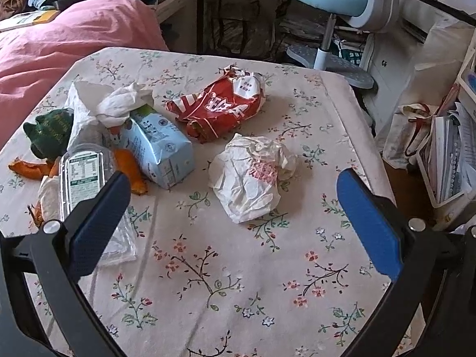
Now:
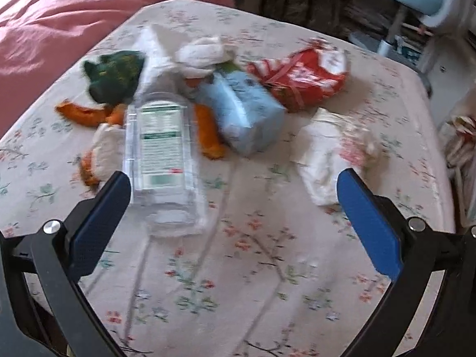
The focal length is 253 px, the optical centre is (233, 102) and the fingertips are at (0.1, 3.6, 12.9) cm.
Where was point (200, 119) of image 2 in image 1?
[123, 161]
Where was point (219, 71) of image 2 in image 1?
[134, 117]
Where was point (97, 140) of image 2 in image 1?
[42, 191]
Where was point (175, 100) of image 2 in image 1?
[95, 149]
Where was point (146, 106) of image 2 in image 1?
[73, 157]
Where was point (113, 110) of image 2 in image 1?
[54, 163]
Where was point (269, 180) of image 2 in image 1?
[190, 206]
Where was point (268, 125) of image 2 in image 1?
[176, 160]
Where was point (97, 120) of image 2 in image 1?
[42, 174]
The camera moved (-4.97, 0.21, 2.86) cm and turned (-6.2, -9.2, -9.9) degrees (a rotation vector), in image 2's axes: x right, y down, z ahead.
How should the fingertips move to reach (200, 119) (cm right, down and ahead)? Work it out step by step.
Match in image 1: (123, 161)
Lens distortion: too large to triangulate
Estimated depth ≈ 22.1 cm
Right of the camera = (x - centre x) × depth / focal length = (200 - 233) × 22.1 / 253 = -2.9 cm
Down from the camera = (y - centre y) × depth / focal length = (119 - 102) × 22.1 / 253 = 1.5 cm
Offset = (right, down, depth) - fingertips = (-2.9, 1.5, 22.1) - (0.1, 3.6, 12.9) = (-3.0, -2.1, 9.2) cm
Is that point where the fingertips would close? no
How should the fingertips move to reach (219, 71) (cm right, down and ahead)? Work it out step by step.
Match in image 1: (134, 117)
Lens distortion: too large to triangulate
Estimated depth ≈ 25.0 cm
Right of the camera = (x - centre x) × depth / focal length = (219 - 233) × 25.0 / 253 = -1.4 cm
Down from the camera = (y - centre y) × depth / focal length = (71 - 102) × 25.0 / 253 = -3.1 cm
Offset = (right, down, depth) - fingertips = (-1.4, -3.1, 25.0) - (0.1, 3.6, 12.9) = (-1.5, -6.7, 12.1) cm
Is that point where the fingertips would close? no
